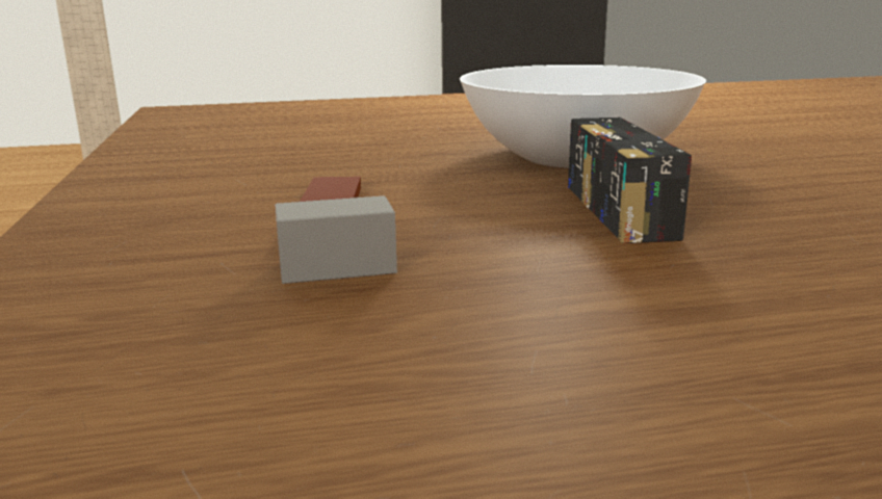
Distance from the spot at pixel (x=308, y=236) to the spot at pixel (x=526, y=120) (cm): 21.2
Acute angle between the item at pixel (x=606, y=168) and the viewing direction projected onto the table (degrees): 5
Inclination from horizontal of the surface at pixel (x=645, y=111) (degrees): 66
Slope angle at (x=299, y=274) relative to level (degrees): 90
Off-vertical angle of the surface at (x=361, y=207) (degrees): 90
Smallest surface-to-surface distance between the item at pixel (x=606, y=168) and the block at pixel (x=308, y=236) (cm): 11.3
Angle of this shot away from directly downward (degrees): 71
